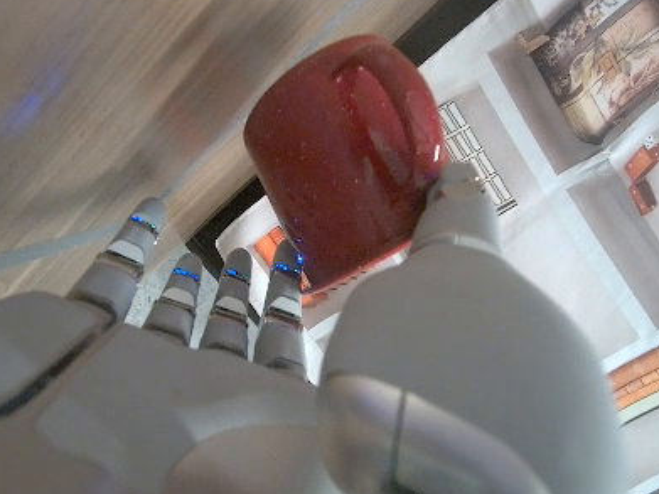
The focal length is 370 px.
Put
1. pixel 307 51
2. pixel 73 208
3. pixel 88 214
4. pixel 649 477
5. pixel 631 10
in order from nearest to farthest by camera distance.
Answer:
pixel 73 208 → pixel 88 214 → pixel 307 51 → pixel 631 10 → pixel 649 477

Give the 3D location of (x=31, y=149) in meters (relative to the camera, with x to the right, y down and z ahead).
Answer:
(-0.109, -0.033, 0.124)

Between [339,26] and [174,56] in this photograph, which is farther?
[339,26]

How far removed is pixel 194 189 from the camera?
0.33 meters

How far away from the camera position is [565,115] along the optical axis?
422 mm

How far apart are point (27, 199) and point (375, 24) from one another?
28.5 cm

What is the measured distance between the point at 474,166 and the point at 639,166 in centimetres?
16.1

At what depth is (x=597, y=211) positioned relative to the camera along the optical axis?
0.44 metres

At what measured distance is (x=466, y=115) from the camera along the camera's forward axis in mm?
433

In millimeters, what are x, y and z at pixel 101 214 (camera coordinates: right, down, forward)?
(-146, -19, 222)

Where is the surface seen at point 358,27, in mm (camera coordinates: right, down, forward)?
(19, -154, 295)

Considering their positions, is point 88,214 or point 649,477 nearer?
point 88,214

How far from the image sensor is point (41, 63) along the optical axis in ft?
0.33

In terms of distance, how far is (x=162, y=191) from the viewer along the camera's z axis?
10.57 inches

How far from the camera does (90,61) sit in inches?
4.45

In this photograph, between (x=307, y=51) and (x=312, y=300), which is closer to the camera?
(x=307, y=51)

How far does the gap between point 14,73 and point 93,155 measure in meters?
0.07

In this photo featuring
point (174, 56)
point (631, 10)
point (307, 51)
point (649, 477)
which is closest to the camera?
point (174, 56)

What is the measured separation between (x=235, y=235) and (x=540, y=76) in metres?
0.38

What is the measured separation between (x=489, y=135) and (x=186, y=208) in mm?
333

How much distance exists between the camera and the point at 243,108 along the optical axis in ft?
0.83

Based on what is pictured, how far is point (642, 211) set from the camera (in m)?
0.44
